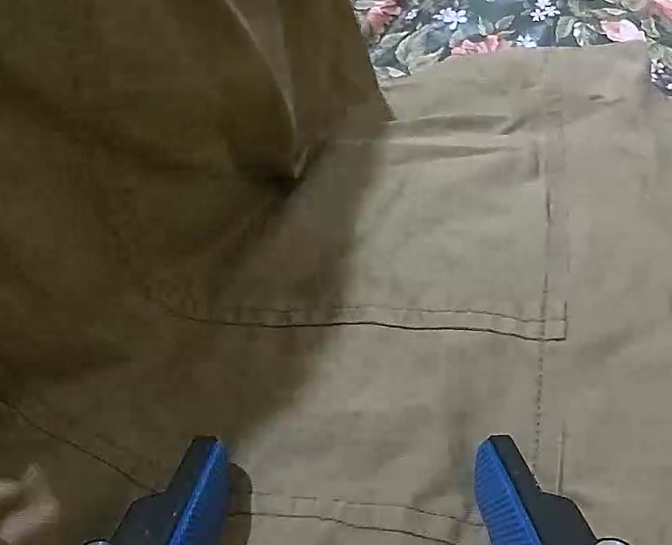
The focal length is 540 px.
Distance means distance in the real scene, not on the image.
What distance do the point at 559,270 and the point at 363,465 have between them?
0.084 metres

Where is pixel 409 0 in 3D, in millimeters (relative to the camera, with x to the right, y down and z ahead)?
(65, -250, 446)

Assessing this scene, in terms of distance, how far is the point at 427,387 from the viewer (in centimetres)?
13.6

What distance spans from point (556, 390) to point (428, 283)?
5.0 centimetres

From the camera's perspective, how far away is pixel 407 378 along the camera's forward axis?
13.9 cm

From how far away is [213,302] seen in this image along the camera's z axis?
0.163 m

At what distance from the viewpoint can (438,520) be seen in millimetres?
112

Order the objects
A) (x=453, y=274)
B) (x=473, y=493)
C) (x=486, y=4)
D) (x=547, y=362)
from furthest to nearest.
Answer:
1. (x=486, y=4)
2. (x=453, y=274)
3. (x=547, y=362)
4. (x=473, y=493)

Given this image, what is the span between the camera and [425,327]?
15.0 centimetres

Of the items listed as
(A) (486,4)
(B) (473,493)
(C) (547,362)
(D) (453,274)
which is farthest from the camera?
(A) (486,4)

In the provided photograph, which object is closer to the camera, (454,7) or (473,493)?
(473,493)

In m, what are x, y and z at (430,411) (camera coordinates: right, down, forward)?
(0.024, 0.035, 0.131)

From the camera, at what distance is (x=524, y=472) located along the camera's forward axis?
9.6 cm

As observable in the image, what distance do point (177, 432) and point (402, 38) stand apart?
14.99 inches

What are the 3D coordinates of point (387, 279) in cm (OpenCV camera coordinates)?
(1.6, 0.2, 16.4)

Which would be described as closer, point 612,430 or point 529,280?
point 612,430

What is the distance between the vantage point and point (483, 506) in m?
0.104

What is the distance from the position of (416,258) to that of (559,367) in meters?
0.056

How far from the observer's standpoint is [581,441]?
0.399 feet

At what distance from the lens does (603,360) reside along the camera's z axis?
13.4cm

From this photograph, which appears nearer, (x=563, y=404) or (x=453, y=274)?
(x=563, y=404)
